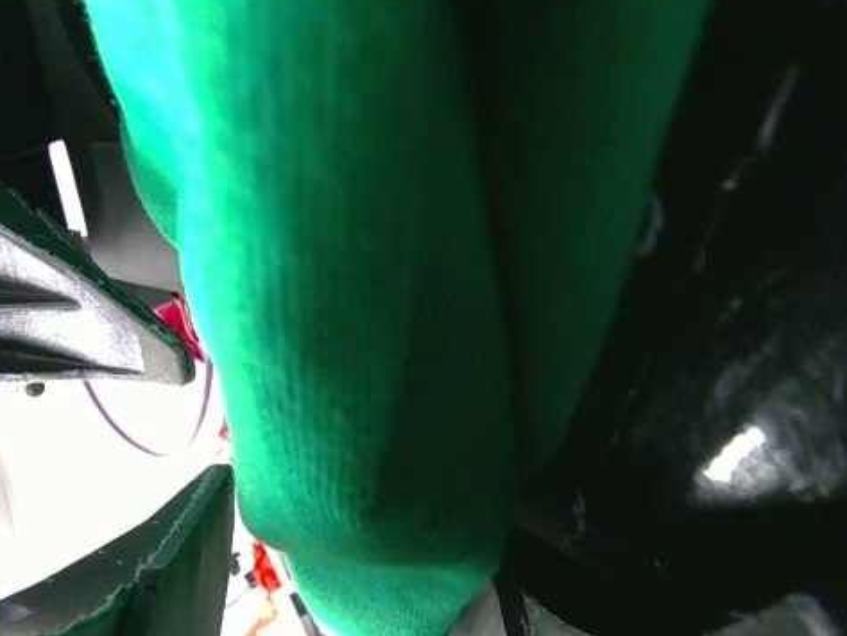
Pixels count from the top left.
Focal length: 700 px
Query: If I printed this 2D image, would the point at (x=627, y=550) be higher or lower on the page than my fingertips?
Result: Lower.
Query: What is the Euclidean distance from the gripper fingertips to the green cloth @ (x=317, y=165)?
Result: About 10.0 cm.
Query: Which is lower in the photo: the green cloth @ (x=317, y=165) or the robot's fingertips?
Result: The robot's fingertips.
